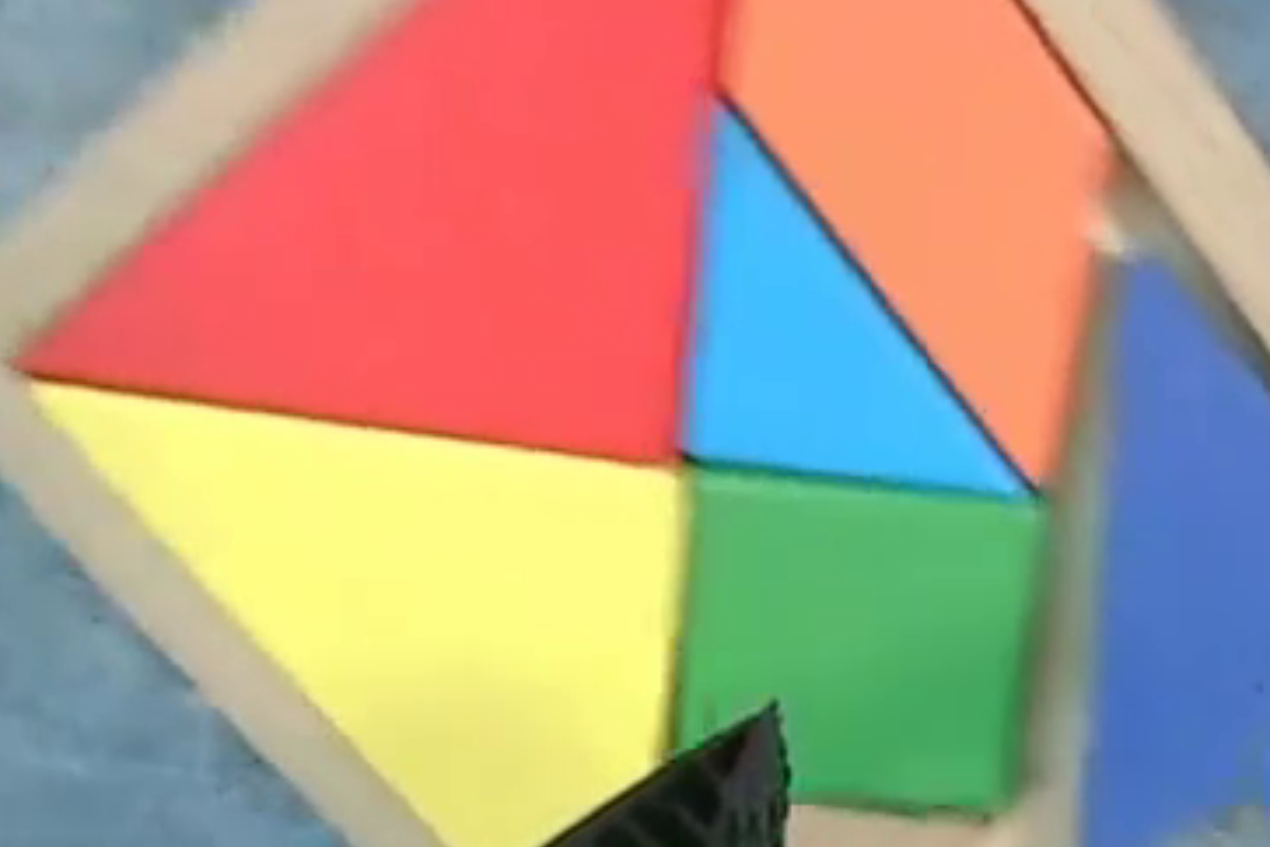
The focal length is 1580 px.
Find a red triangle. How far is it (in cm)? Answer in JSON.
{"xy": [446, 246], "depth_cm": 14.9}
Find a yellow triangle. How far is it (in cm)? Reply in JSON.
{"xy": [463, 596], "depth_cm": 16.0}
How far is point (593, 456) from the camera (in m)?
0.154
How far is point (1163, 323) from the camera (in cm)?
14.7
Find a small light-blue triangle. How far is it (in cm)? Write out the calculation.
Location: (813, 383)
Endpoints: (682, 447), (876, 297)
Size in pixels = √((876 - 682)² + (447 - 297)²) = 245 px
Actual size ≈ 2.4 cm
Distance from the camera = focal length × actual size / size in pixels = 1580 × 2.4 / 245 = 15.5 cm
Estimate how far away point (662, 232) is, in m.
0.146
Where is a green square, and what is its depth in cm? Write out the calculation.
Location: (865, 610)
Endpoints: (689, 625), (1026, 662)
Size in pixels = √((1026 - 689)² + (662 - 625)²) = 339 px
Actual size ≈ 3.4 cm
Distance from the camera = focal length × actual size / size in pixels = 1580 × 3.4 / 339 = 15.8 cm
